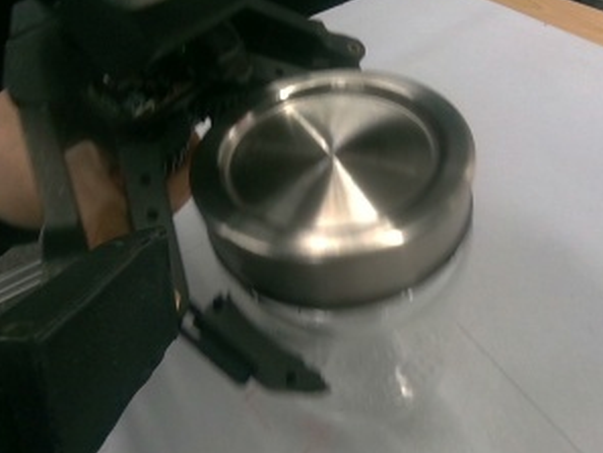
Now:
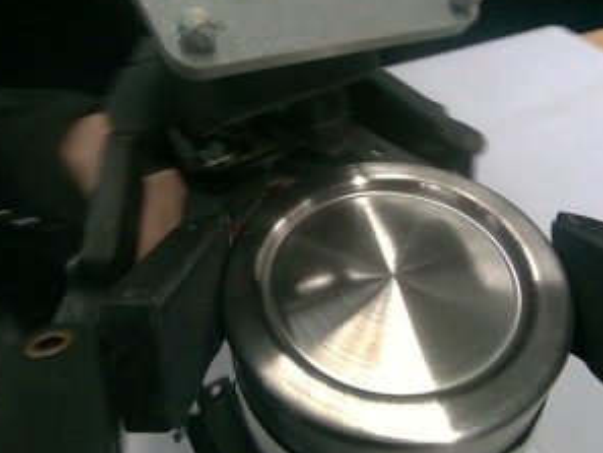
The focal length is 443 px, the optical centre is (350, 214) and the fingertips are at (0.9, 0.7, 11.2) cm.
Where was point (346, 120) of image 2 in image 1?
[244, 50]
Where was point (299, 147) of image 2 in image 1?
[212, 81]
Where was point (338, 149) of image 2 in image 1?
[245, 76]
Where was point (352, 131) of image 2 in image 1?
[252, 58]
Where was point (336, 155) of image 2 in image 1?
[244, 82]
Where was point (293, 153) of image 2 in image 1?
[205, 89]
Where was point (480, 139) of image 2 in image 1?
[361, 45]
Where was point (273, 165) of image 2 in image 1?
[188, 107]
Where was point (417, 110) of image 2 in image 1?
[301, 30]
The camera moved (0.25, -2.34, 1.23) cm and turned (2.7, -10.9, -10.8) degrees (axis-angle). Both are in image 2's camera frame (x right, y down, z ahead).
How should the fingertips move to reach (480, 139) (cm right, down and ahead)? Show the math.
Match in image 1: (361, 45)
Lens distortion: small
Corrected for the turn = (361, 45) rotated by (-2.7, 10.9, 10.8) degrees = (476, 77)
Parallax in y = 77 − 139 = -62 px
Pixels from centre = 77 − 214 = -137 px
Depth = (focal length × move down − pixels from centre × move ahead) / parallax = (443 × (-2.34) − (-137) × 1.23) / (-62) = (-1036.62 − (-168.51)) / (-62) = -868.11 / (-62) = 14.0 cm
Right of the camera = (x − centre x) × depth / focal length = (480 − 350) × 14.0 / 443 = 4.1 cm
Down from the camera = (y − centre y) × depth / focal length = (139 − 214) × 14.0 / 443 = -2.4 cm
From the fingertips = (right, down, depth) − fingertips = (4.1, -2.4, 14.0) − (0.9, 0.7, 11.2) = (3.2, -3.1, 2.8) cm
Would closing now pinch that exact spot? no
